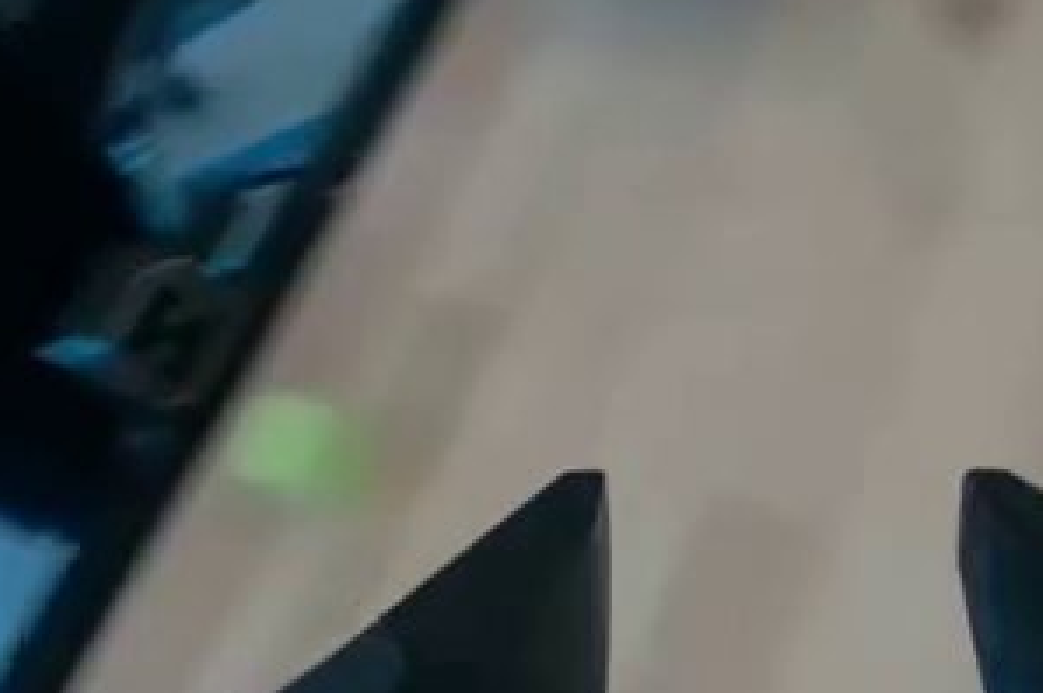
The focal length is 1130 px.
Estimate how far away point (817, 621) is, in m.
0.342
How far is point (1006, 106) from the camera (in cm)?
41.2
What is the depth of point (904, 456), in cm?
36.0
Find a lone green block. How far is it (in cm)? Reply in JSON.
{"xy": [295, 442], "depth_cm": 37.8}
